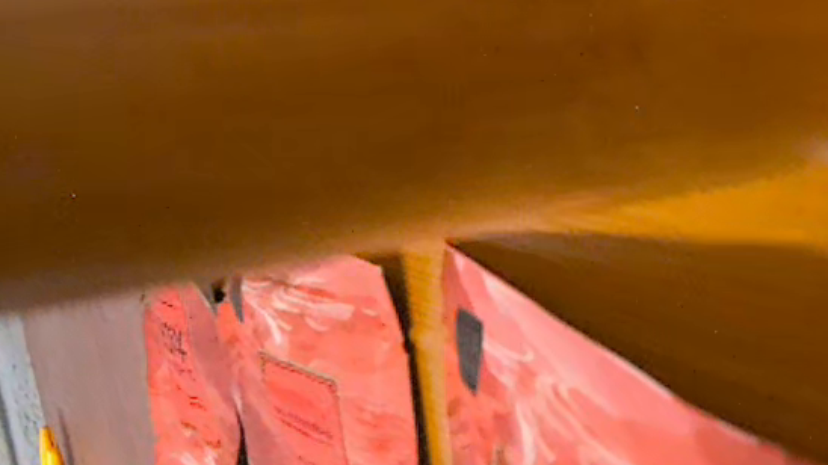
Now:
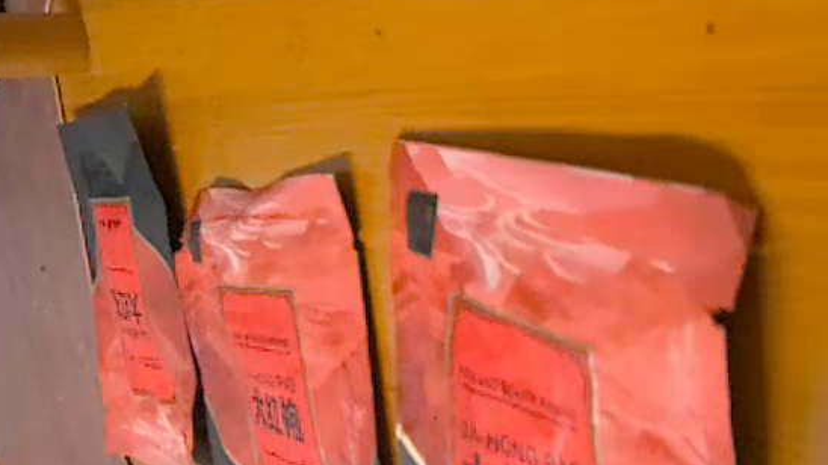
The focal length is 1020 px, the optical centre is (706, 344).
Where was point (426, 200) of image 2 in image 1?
[473, 325]
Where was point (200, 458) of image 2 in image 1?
out of view
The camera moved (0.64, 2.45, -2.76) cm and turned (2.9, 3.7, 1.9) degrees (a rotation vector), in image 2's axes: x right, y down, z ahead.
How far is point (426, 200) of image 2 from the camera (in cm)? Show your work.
Same point in image 1: (473, 325)
Lens distortion: small, but non-square pixels can throw off triangulation
Depth: about 15.0 cm
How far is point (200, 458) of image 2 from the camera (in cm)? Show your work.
Same point in image 1: out of view, so can't triangulate
Depth: about 24.8 cm
